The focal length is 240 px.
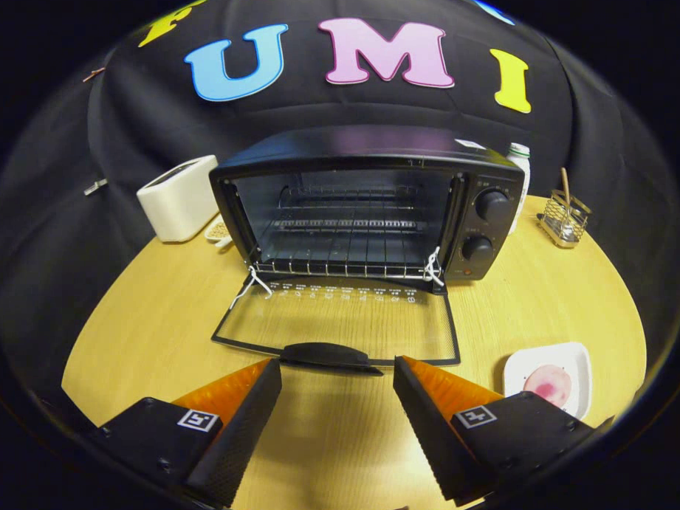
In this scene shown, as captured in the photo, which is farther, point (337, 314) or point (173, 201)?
point (173, 201)

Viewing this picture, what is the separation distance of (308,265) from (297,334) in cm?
9.7

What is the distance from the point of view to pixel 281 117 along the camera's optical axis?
563 millimetres

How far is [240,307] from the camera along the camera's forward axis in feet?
1.010

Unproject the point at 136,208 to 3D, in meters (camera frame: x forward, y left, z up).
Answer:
(0.588, 0.689, 0.191)

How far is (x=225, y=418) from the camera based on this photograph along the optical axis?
68mm

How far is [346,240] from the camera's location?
374 mm

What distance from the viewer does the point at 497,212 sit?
205 mm

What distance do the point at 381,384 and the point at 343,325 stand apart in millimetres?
94

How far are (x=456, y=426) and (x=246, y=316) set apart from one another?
0.950 ft

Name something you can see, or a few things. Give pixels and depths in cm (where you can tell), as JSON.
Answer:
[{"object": "wire holder", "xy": [567, 218]}, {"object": "white toaster", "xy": [179, 199], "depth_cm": 41.6}, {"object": "table", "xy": [156, 335], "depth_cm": 26.9}, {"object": "wire rack", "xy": [345, 247]}, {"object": "white plate", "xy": [574, 358]}, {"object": "toaster oven", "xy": [371, 202]}]

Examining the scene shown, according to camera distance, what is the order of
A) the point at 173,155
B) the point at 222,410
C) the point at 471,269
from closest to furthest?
the point at 222,410, the point at 471,269, the point at 173,155

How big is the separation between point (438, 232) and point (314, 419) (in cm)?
27.3

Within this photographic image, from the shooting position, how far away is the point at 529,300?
27.0 centimetres

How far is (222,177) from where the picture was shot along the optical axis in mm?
229

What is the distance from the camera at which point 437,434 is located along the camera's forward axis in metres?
0.063

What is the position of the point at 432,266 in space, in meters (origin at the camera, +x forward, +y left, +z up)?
(0.262, -0.105, -0.015)

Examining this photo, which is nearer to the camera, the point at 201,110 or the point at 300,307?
the point at 300,307
